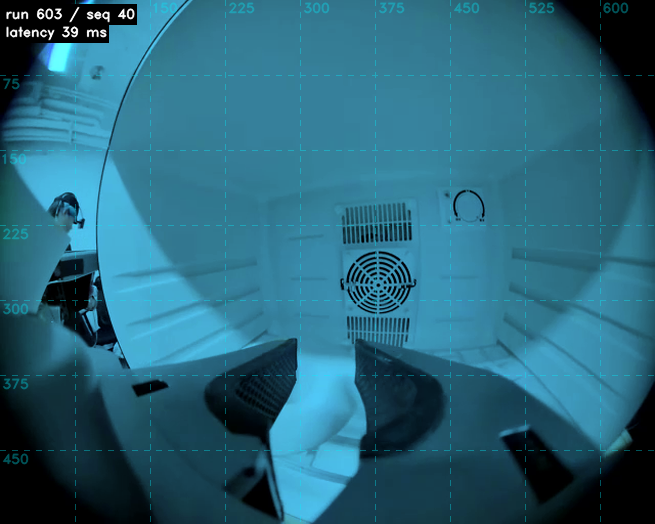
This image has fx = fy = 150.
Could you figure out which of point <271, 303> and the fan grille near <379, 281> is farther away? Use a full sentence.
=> Of point <271, 303> and the fan grille near <379, 281>, the one with the larger depth is point <271, 303>.
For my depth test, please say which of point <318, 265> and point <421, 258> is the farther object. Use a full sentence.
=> Out of point <318, 265> and point <421, 258>, the one further from the camera is point <318, 265>.
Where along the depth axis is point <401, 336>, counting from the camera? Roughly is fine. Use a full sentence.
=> From the lens, point <401, 336> is about 8 inches away.
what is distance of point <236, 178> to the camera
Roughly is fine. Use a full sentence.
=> The distance between the lens and point <236, 178> is 6 inches.
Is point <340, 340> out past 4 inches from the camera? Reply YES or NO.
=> YES
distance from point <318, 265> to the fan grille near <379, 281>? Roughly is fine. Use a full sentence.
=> The distance separating point <318, 265> and the fan grille near <379, 281> is roughly 3 inches.
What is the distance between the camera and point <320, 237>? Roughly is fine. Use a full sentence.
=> In camera coordinates, point <320, 237> has a depth of 8 inches.
